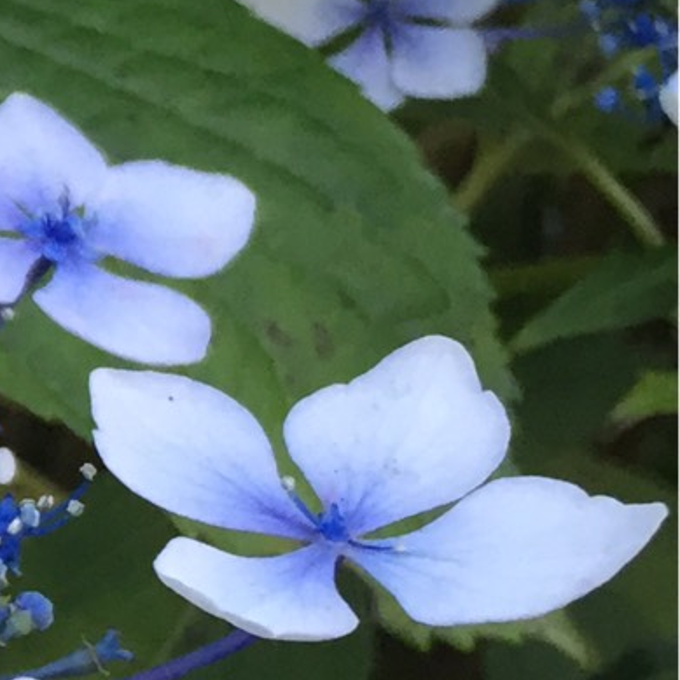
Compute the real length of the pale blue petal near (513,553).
1.8 cm
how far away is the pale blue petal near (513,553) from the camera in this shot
16.3 cm
